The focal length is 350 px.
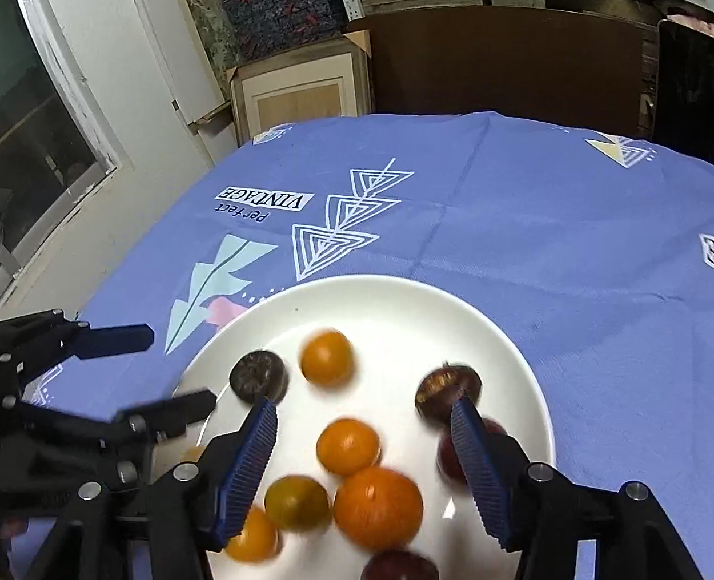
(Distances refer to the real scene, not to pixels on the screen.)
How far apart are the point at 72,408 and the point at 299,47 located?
4.058ft

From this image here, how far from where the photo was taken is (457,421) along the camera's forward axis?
4.20 inches

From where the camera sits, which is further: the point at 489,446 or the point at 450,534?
the point at 450,534

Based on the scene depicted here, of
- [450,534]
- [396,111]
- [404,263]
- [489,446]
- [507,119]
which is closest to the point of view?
[489,446]

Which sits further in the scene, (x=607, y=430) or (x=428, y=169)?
(x=428, y=169)

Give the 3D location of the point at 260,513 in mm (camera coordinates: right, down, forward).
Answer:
(-58, 128, 169)

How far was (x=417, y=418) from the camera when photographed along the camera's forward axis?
205 mm

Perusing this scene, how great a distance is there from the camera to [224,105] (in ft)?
4.23

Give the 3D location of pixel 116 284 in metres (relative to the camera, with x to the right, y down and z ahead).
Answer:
(-0.354, -0.014, 0.430)

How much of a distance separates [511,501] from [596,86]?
3.446 feet

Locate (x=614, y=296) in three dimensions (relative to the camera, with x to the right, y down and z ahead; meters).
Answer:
(0.202, 0.001, 0.222)

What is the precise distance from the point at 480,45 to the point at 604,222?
80.4cm

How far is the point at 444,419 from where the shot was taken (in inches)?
7.09

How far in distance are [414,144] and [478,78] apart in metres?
0.63

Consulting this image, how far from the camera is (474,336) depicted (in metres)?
0.21

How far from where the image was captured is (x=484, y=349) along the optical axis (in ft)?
0.67

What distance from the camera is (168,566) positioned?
42 mm

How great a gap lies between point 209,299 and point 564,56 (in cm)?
100.3

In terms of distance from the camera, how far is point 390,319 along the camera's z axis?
0.25 m

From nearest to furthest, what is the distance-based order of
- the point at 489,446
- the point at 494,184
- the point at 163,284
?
the point at 489,446 < the point at 494,184 < the point at 163,284

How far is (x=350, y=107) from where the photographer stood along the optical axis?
1.06 metres

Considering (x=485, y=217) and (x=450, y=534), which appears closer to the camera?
(x=450, y=534)

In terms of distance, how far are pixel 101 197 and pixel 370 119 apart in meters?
1.07
